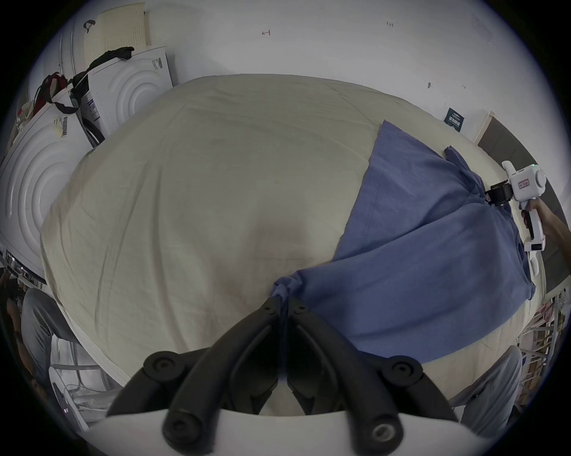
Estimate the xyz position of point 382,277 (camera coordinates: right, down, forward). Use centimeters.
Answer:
(8.0, 4.0, 12.3)

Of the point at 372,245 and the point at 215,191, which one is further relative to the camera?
the point at 215,191

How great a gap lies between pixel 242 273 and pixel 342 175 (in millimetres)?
148

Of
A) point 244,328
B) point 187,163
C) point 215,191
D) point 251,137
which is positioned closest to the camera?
point 244,328

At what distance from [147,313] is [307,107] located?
0.414 m

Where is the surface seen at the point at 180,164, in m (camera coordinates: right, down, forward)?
(-0.141, -0.087, 0.187)

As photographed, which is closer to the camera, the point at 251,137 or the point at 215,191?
the point at 215,191

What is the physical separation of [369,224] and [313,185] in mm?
68

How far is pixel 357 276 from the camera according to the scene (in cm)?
12.0

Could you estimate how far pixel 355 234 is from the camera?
0.141 meters

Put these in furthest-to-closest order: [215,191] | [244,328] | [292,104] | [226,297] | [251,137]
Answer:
[292,104], [251,137], [215,191], [226,297], [244,328]

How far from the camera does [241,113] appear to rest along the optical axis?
0.878 ft

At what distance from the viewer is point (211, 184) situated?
166mm

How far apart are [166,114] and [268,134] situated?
1.169 ft

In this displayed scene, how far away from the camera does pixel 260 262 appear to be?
0.413 ft

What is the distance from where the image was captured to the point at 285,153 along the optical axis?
0.196 m

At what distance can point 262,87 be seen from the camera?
1.301 feet

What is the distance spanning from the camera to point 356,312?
112 millimetres

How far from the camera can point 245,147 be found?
0.664ft

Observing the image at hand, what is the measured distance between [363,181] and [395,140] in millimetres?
166

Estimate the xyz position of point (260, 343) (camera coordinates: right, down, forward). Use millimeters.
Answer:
(-12, 54, 67)

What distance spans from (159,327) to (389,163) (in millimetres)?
318

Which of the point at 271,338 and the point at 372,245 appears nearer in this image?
the point at 271,338
